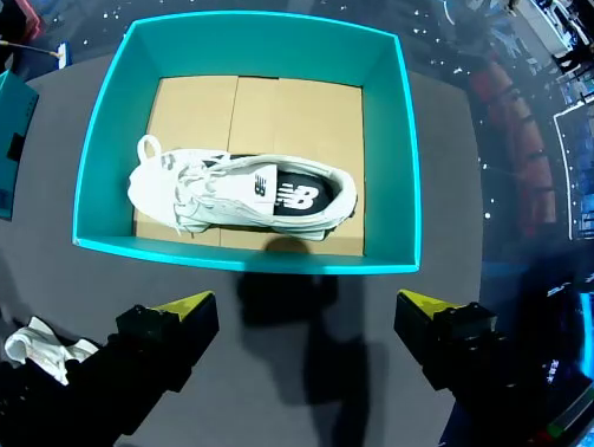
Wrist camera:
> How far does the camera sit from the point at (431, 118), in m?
0.407 m
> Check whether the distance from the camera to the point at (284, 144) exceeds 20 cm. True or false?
True
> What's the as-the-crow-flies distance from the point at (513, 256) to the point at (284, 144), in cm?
56.8 cm
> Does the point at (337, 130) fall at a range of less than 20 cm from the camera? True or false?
False
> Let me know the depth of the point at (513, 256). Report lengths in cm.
42.4 cm
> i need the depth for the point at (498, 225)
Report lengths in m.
0.420 m
